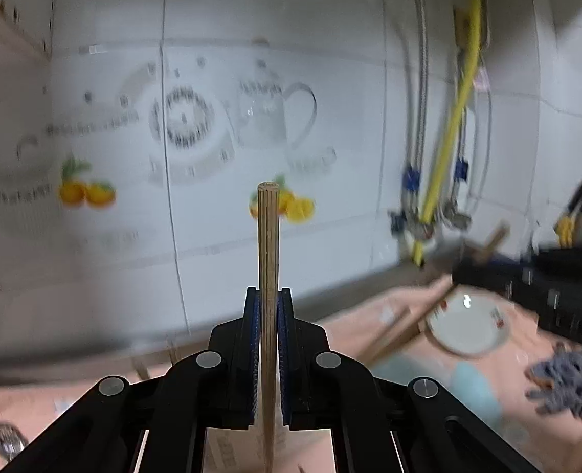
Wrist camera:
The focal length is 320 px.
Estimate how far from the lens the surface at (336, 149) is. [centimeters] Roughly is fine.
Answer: It's 43 cm away.
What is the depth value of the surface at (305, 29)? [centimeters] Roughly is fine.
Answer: About 34 cm from the camera.
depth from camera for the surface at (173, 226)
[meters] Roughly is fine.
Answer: It's roughly 0.35 m from the lens.
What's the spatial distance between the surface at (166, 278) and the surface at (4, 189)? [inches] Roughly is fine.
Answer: roughly 9 in
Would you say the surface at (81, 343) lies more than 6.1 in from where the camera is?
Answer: yes
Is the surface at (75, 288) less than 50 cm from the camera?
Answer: yes
